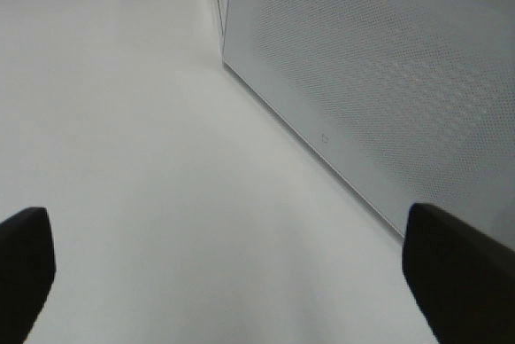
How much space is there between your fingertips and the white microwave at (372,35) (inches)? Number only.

9.5

